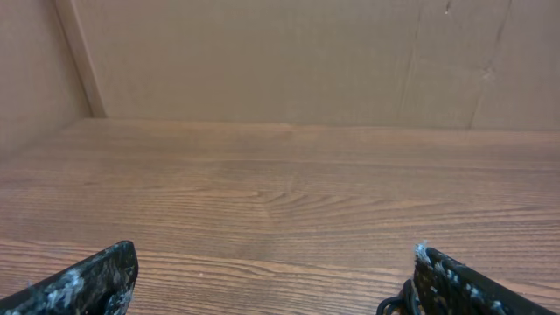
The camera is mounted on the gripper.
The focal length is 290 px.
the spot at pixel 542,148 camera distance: 499 mm
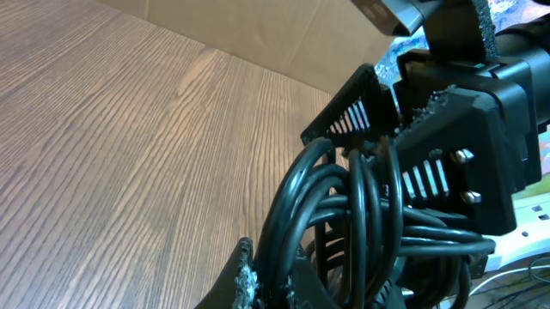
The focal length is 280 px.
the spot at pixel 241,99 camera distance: 625 mm
